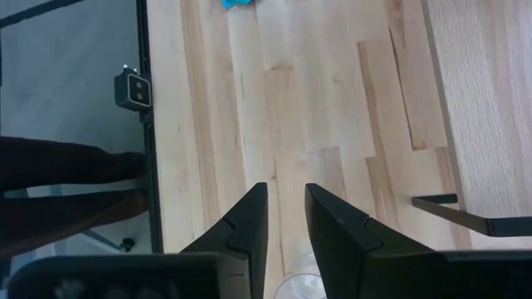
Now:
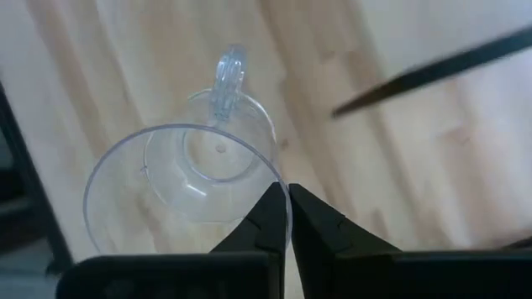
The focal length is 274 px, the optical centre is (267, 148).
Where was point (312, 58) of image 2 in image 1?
[403, 144]
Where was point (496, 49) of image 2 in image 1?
out of view
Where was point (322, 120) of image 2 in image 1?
[401, 202]
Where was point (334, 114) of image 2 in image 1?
[414, 199]
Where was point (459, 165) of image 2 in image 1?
out of view
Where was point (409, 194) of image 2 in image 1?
out of view
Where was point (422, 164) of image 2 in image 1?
hidden
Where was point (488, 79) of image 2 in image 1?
out of view
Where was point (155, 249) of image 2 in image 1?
hidden
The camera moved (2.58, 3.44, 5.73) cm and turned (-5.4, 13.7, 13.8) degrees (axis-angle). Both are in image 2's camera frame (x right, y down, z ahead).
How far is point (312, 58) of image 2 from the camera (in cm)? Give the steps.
In image 1: (403, 144)
Lens distortion: small
Corrected for the turn = (403, 144) rotated by (5.4, -13.7, -13.8) degrees = (323, 97)
Parallax in y = 97 - 58 = 39 px
Pixels from centre = 97 - 148 = -51 px
Depth = (focal length · move down - pixels from centre · move ahead) / parallax = (274 · 3.44 - (-51) · 5.73) / 39 = (942.56 - (-292.23)) / 39 = 1234.79 / 39 = 31.7 cm
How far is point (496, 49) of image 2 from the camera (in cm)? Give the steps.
In image 1: out of view, so can't triangulate
Depth by eye ≈ 13.4 cm
